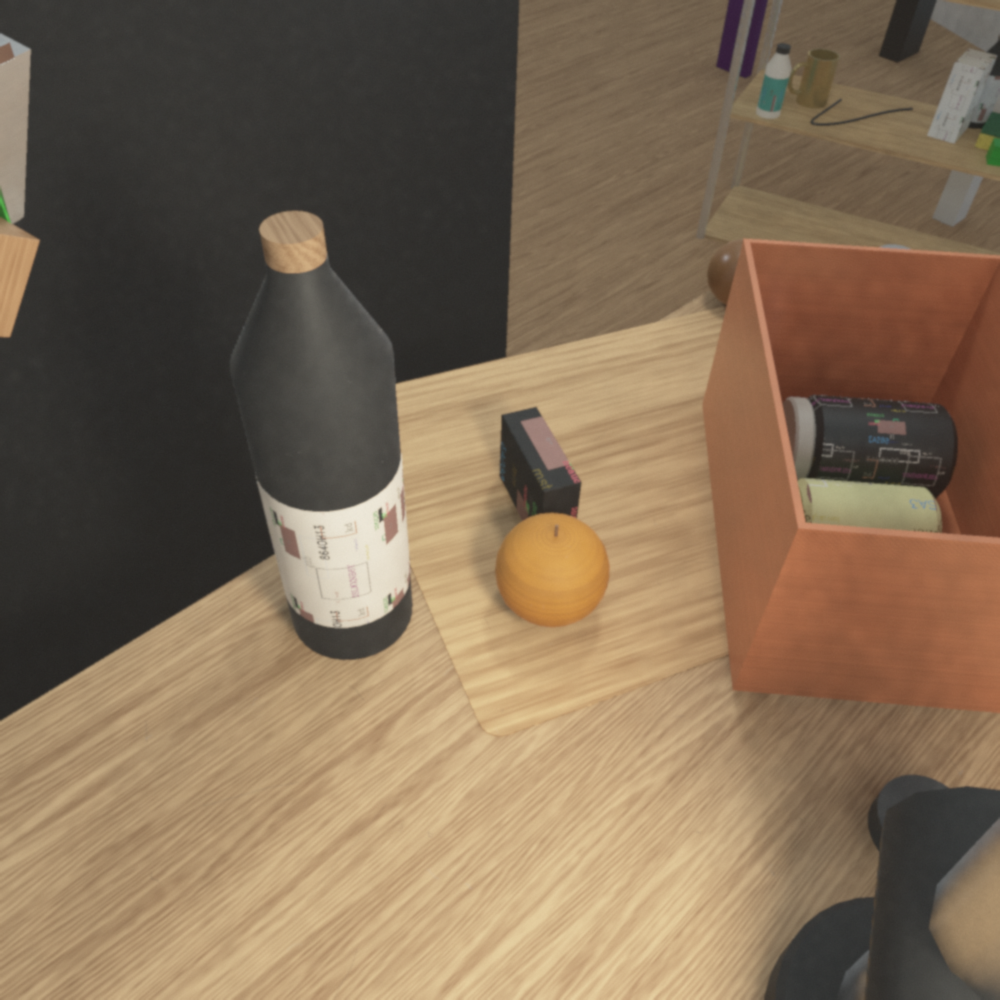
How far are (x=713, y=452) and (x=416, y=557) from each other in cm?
26.4

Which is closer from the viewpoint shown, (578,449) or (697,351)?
(578,449)

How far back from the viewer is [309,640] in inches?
24.73

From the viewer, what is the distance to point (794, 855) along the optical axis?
54.6 cm

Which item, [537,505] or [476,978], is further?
[537,505]

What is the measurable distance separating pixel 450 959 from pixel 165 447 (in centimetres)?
69.2

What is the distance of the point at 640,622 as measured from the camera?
65.9 centimetres

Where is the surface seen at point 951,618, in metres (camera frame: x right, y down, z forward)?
(0.272, 0.071, 0.544)

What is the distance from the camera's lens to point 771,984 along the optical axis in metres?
0.481

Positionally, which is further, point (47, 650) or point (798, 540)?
point (47, 650)

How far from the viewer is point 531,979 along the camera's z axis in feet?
1.628

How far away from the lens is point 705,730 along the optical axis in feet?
1.976

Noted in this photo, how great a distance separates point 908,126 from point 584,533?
1848mm

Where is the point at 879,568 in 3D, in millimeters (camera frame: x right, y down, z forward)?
(217, 39, 516)

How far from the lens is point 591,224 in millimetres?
2303

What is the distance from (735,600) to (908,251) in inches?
12.09

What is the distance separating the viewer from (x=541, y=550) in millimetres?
608
